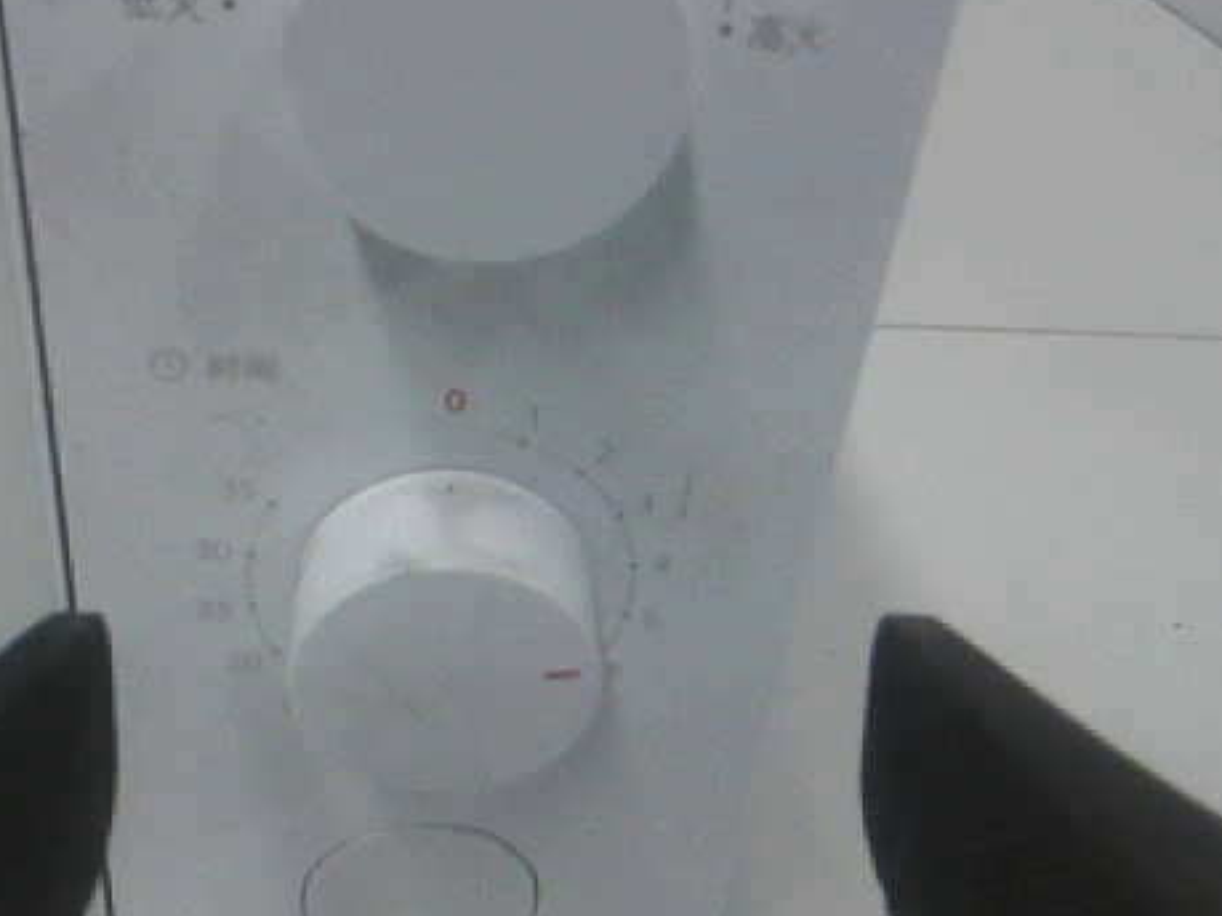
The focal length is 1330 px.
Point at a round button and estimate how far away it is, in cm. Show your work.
Location: (421, 898)
Opposite edges: (305, 889), (535, 914)
Apparent span = √((535 - 305)² + (914 - 889)²) = 231 px
True span ≈ 3.5 cm
Depth = focal length × true span / apparent span = 1330 × 3.5 / 231 = 20.2 cm
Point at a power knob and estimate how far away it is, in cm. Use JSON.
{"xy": [491, 38], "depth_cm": 11.4}
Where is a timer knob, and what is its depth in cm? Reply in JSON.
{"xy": [445, 635], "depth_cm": 15.0}
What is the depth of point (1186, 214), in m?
0.548
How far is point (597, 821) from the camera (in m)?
0.193
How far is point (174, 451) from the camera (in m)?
0.156
